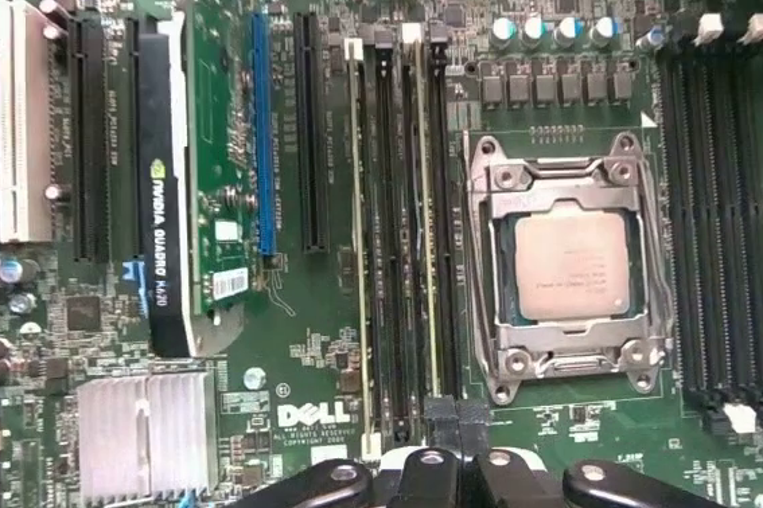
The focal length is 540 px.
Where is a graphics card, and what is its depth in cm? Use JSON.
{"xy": [162, 198], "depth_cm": 13.2}
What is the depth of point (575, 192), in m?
0.204
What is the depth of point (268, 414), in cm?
19.8
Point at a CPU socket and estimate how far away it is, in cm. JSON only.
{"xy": [572, 266], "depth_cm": 20.2}
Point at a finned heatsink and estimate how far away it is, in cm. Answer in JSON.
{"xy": [143, 428], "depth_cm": 18.6}
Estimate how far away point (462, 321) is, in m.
0.204
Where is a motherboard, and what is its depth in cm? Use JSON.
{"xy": [304, 399], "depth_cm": 20.0}
